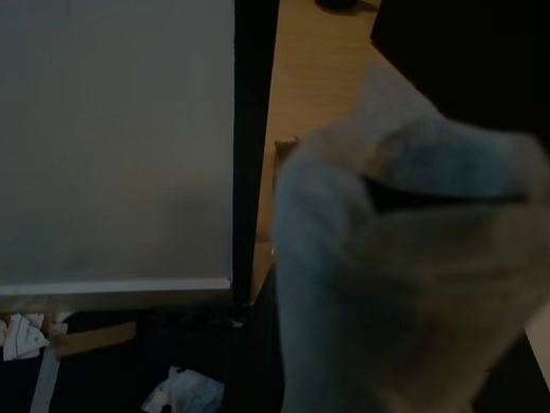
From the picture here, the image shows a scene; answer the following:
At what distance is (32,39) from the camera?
345 millimetres

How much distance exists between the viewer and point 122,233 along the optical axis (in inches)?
23.05

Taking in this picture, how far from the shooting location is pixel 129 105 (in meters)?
0.40

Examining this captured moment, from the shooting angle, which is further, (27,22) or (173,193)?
(173,193)

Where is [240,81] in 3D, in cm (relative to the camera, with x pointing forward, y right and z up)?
(37.6, -3.0, 10.8)

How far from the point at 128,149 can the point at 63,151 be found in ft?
0.21

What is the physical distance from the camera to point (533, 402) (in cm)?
73.4

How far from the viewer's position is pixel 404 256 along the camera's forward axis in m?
0.09

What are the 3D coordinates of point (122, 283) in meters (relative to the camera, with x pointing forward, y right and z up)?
(0.708, -0.248, -0.126)

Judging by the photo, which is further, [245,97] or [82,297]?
[82,297]

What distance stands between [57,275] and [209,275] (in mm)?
232

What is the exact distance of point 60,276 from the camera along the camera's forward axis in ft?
2.22

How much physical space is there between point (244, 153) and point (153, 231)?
0.690ft

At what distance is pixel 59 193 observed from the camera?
0.51 meters

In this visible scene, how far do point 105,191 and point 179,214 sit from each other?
0.313ft

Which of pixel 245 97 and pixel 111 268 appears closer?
pixel 245 97

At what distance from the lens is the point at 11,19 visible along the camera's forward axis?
33.0 cm
